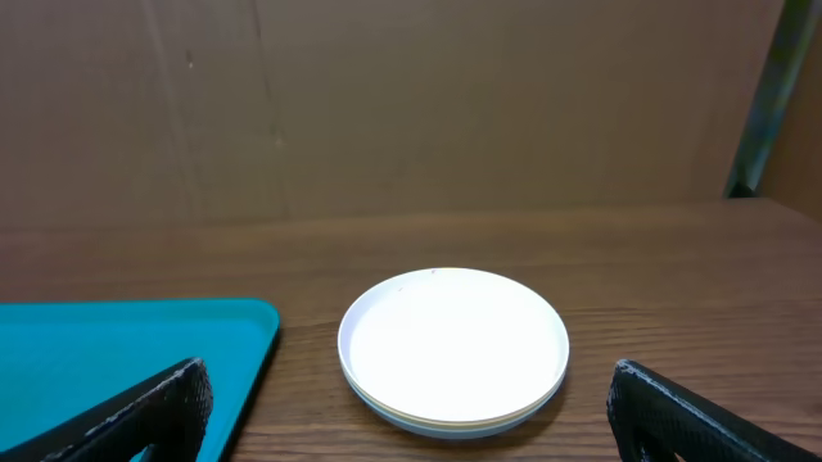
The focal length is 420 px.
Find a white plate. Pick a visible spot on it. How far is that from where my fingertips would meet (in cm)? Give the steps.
Where the fingertips would meet: pixel (406, 382), depth ≈ 9.5 cm
White plate: pixel (452, 342), depth ≈ 35.7 cm
Forward = object depth − fingertip depth = 35.7 − 9.5 = 26.2 cm
Right of the fingertips ≈ 3.9 cm
Down from the fingertips ≈ 6.2 cm
Total distance = √(forward² + right² + down²) = √(26.2² + 3.9² + 6.2²) = 27.2 cm
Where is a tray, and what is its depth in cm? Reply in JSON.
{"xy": [81, 348], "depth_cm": 38.3}
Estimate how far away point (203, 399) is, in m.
0.093
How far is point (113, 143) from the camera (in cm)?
59.6
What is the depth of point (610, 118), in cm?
58.0
